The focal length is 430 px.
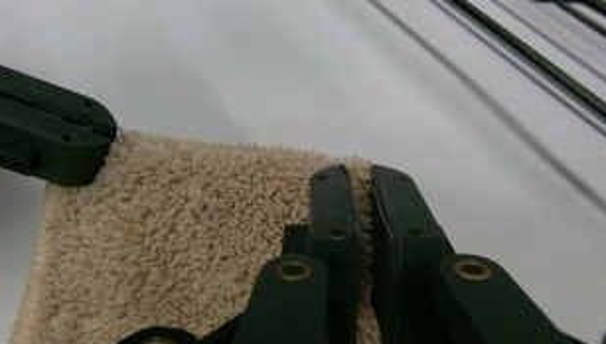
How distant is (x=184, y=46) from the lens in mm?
223

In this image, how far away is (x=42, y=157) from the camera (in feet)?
0.446

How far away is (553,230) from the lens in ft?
0.456

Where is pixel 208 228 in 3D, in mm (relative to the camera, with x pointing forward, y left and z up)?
(125, 27, -16)

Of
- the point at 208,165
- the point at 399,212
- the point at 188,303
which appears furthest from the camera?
the point at 208,165

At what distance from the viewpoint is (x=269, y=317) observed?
2.31 inches

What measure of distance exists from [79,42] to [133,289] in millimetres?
184

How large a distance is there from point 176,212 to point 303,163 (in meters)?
0.040

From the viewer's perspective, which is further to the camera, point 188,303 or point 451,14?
point 451,14

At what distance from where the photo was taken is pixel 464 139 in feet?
0.530

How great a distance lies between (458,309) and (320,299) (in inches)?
0.77

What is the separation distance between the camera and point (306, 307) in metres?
0.061

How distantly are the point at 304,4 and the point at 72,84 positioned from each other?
0.130 meters

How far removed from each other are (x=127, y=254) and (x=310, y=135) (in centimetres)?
8.7

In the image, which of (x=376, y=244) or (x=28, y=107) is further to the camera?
(x=28, y=107)

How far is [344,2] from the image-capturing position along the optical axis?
211 mm

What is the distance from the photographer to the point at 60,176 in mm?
129

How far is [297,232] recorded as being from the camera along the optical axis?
0.092 metres

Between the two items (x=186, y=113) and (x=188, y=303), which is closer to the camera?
(x=188, y=303)

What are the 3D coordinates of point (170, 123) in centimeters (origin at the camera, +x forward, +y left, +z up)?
(20.2, 6.1, 2.2)

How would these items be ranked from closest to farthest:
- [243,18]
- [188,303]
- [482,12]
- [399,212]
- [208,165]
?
[399,212] < [188,303] < [208,165] < [482,12] < [243,18]

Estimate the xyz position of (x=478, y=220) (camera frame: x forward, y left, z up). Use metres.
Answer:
(0.146, -0.061, -0.017)
